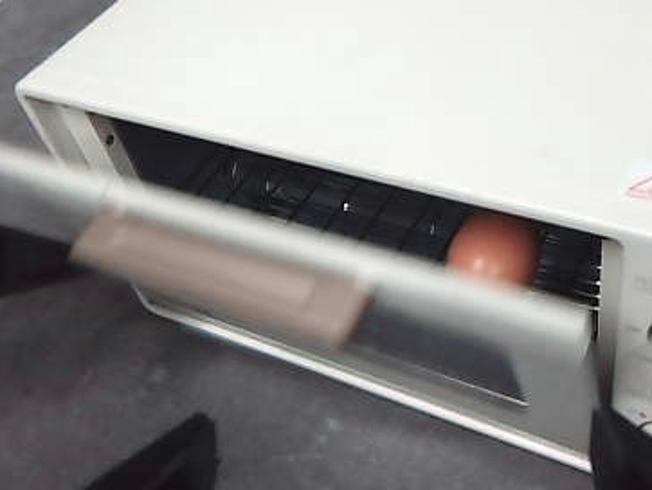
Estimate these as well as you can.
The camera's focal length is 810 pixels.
The fingertips would draw even with the egg seen at (492, 245) after a forward move of 259 mm.
Taken left-right from the claw, the egg seen at (492, 245) is located 43 mm right.
